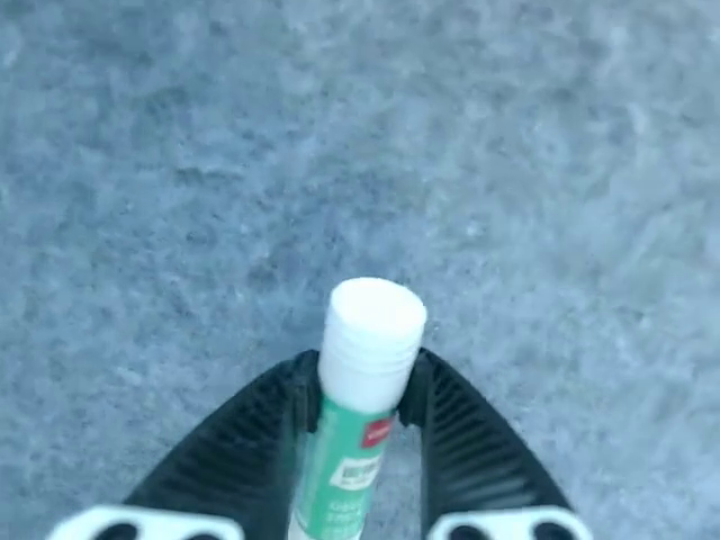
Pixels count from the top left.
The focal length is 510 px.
Range to the surface at (288, 465)? Measure in cm.
9.4
Please report the distance between the lens and the surface at (460, 303). Measure in cm.
13.3
How far does the surface at (63, 333) sit from the green glue stick at pixel (358, 388)? Measure in cm.
8.9
